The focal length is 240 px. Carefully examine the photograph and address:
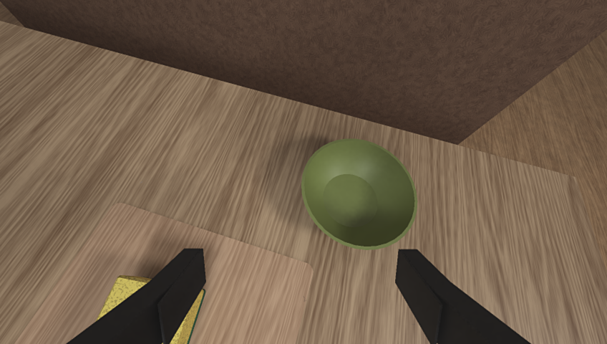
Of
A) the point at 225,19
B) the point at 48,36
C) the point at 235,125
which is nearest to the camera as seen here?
the point at 235,125

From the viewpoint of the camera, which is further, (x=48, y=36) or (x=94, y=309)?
(x=48, y=36)

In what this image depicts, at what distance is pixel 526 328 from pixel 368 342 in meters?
0.164

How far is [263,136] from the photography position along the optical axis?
0.976 ft

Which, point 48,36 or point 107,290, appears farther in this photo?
point 48,36

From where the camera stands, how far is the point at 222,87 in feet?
1.065

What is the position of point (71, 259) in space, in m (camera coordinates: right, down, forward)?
(-0.212, 0.079, 0.216)

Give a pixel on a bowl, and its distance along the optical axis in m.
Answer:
(359, 194), 0.273 m

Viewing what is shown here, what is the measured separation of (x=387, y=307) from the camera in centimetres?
22.8

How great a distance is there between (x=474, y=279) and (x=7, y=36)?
2.162ft

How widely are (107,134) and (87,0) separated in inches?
18.90

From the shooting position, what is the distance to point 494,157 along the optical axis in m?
0.326

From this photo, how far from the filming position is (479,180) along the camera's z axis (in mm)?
307

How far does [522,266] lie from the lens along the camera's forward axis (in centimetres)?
26.2

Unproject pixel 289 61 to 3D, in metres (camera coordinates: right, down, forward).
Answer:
(-0.031, -0.248, 0.530)

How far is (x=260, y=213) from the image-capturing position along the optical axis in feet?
0.835

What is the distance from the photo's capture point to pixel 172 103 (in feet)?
0.996

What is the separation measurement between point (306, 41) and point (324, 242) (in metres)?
0.410
